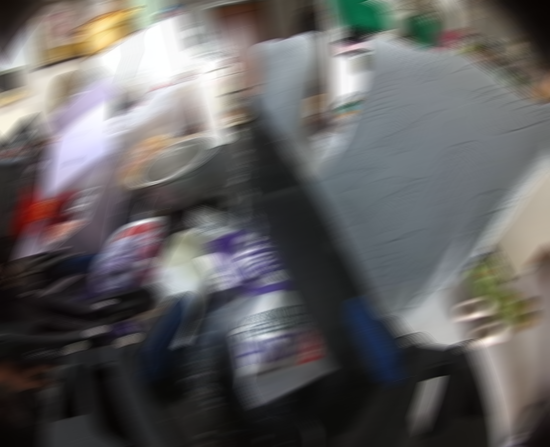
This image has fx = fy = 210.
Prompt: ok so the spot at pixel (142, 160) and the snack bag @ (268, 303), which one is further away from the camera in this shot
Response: The spot at pixel (142, 160) is deeper.

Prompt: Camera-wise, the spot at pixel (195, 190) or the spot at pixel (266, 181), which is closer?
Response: The spot at pixel (195, 190) is nearer.

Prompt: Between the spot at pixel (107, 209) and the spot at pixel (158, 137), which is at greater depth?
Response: The spot at pixel (158, 137) is the farther one.

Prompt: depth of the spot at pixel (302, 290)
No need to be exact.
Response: Depth: 152 mm.

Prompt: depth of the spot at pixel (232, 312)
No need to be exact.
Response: Its depth is about 109 mm.

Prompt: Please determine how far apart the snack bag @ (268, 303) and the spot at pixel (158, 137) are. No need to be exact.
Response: About 306 mm.

